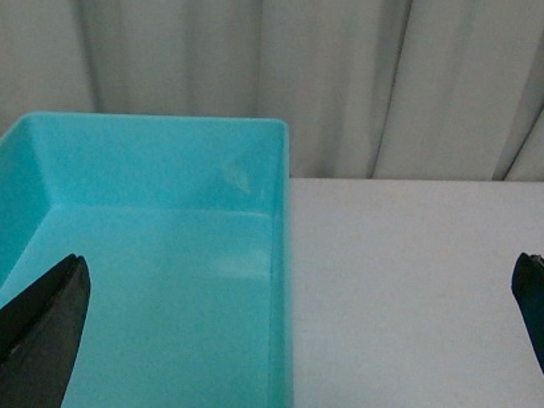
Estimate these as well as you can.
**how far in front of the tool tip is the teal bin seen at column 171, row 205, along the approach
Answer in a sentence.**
The along-axis distance from the fingertips to the teal bin seen at column 171, row 205 works out to 0.343 meters.

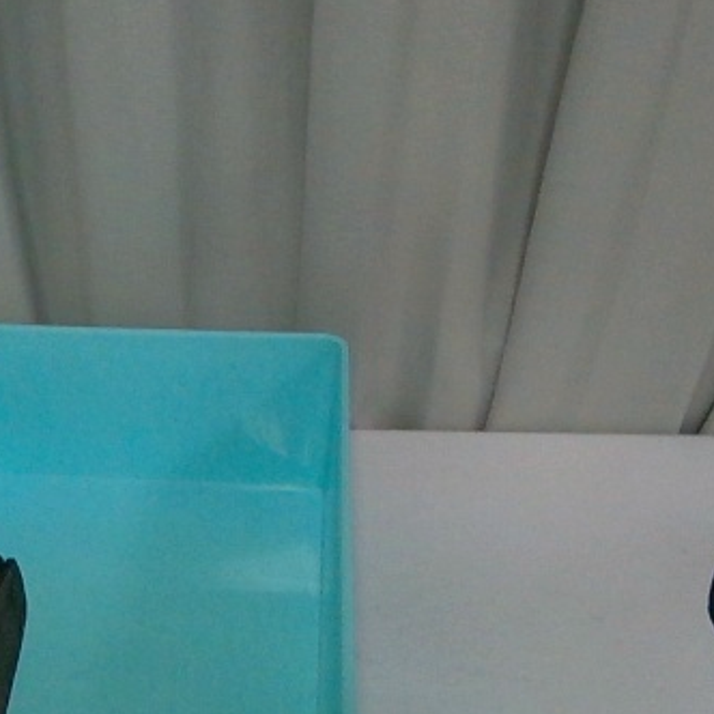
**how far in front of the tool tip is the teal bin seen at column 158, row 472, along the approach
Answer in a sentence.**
The along-axis distance from the fingertips to the teal bin seen at column 158, row 472 works out to 0.343 meters.

